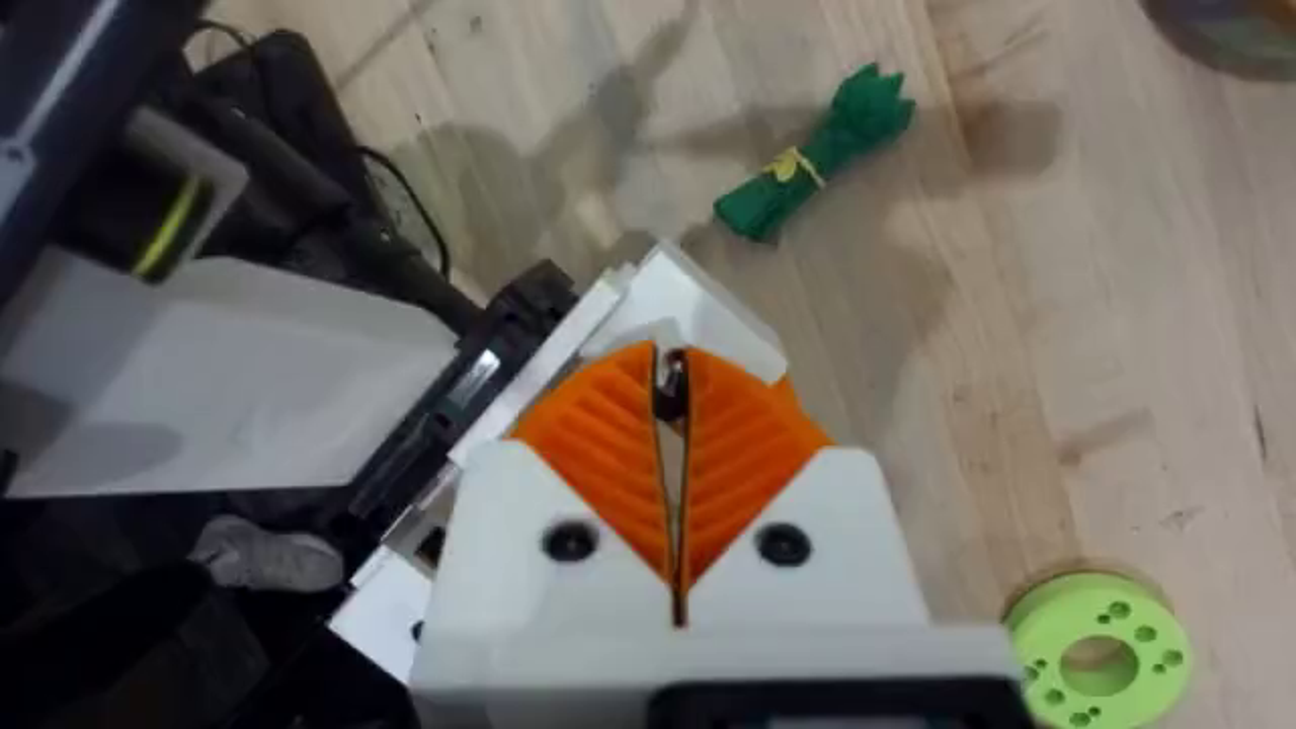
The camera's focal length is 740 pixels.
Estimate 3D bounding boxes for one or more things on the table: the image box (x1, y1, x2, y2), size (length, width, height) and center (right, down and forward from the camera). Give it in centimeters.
- green cloth bundle: [715, 65, 915, 241], [9.8, 3.2, 2.1], [7.8, -9.6, 34.5] cm

